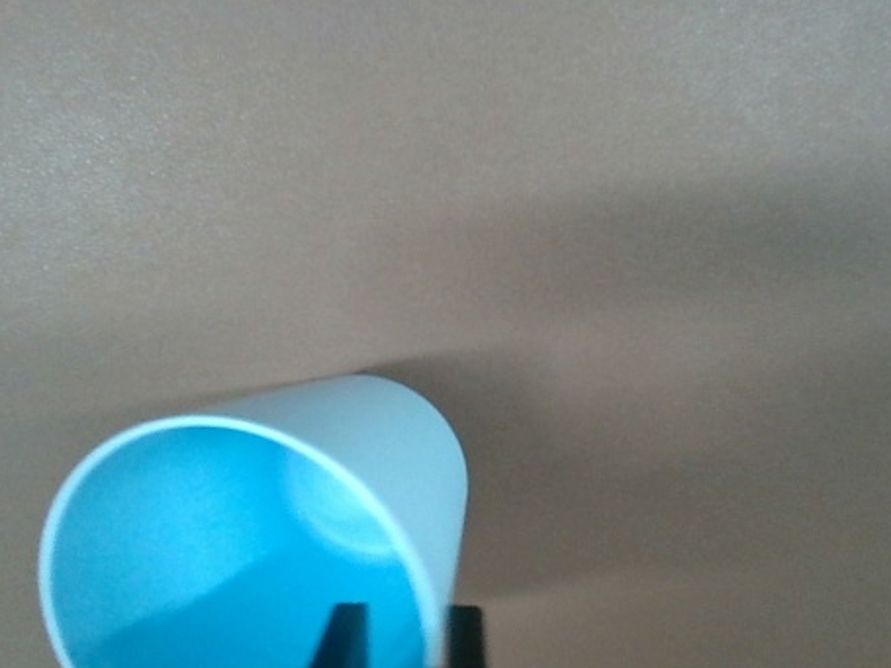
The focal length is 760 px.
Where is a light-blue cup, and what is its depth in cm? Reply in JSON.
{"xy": [208, 537], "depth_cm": 18.5}
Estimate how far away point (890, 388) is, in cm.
21.7
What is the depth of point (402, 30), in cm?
18.9
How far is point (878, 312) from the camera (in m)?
0.21
